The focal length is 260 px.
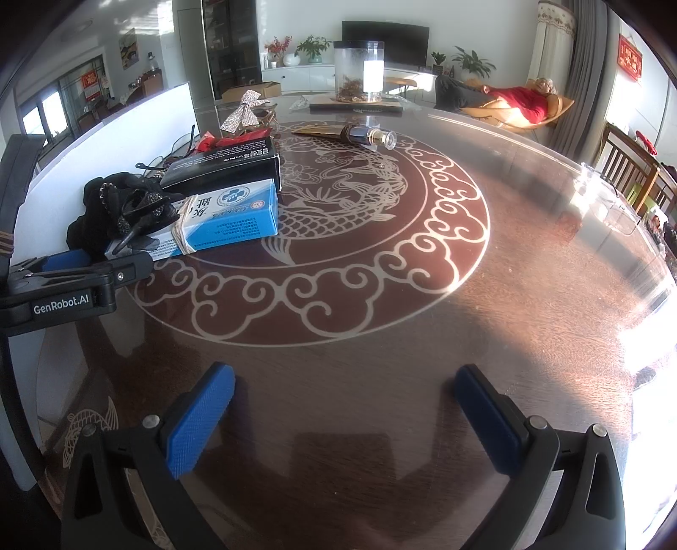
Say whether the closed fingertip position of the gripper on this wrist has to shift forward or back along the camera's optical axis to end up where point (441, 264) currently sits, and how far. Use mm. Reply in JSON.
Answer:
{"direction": "forward", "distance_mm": 25}

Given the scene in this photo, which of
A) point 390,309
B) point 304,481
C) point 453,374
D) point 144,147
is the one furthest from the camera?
point 144,147

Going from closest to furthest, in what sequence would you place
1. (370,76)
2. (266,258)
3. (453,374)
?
(453,374)
(266,258)
(370,76)

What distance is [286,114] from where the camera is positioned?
348mm

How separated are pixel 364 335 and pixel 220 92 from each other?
3778 mm

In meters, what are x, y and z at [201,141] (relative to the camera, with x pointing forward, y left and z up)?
(0.234, 0.164, 0.173)

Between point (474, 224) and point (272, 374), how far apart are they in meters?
0.17

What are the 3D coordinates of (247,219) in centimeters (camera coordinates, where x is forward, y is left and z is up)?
(15.0, 5.9, 4.4)

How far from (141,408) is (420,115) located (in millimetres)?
507

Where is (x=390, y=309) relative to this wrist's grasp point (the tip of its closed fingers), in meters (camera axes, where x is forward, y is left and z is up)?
(0.006, -0.024, 0.027)

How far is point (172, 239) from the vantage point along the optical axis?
0.478ft

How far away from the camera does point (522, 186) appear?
228mm

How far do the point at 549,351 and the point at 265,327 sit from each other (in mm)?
165

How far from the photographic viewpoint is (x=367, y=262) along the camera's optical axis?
0.506 feet

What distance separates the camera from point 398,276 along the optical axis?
0.15 metres

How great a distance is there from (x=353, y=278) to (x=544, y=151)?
0.51 m

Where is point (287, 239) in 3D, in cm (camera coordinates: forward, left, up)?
(16.6, 3.7, 3.4)

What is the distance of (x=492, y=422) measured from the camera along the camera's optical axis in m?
0.07

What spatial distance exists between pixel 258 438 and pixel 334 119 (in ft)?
1.28

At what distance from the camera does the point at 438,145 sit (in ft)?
0.89

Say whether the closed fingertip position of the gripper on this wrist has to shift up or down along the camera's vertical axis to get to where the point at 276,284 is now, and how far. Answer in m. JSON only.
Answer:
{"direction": "up", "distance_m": 0.040}

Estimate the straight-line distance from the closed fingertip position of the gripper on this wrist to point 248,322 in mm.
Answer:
55

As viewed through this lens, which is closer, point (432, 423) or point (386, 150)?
point (432, 423)

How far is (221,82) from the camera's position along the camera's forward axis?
2.25 metres

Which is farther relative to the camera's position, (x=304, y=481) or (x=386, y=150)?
(x=386, y=150)

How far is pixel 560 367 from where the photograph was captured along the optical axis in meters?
0.11

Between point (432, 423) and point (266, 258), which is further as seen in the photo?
point (266, 258)
